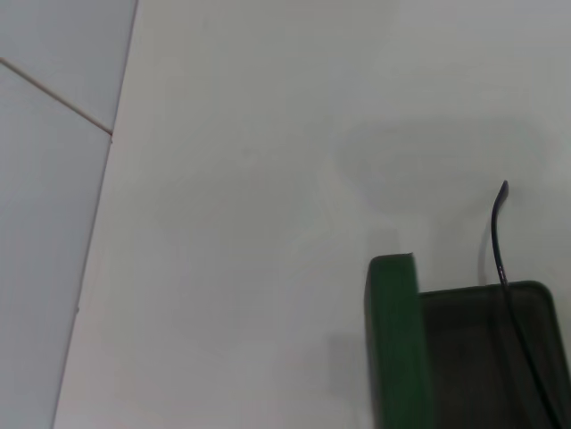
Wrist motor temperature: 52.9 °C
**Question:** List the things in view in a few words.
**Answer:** pale surface, green block-like object, dark rounded-corner object, thin black cable-like strand

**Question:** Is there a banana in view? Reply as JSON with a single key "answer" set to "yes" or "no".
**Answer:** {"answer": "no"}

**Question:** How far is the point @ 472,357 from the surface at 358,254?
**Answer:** 8.1 cm

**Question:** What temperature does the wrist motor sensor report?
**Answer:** The wrist motor temperature is 52.9 °C.

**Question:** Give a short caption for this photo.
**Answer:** Green and dark objects against a pale surface

